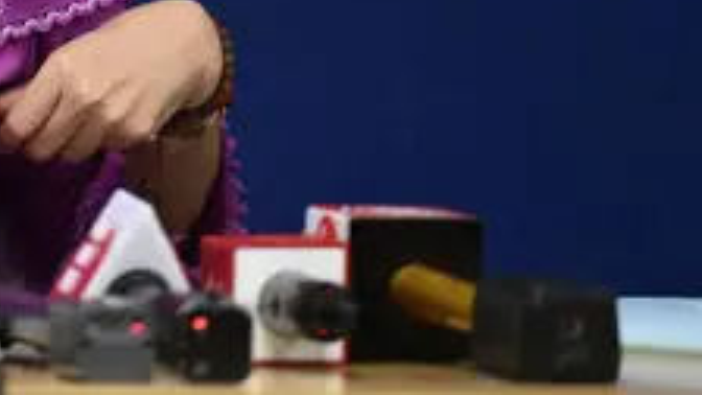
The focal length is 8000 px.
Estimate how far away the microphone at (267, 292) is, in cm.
321.4
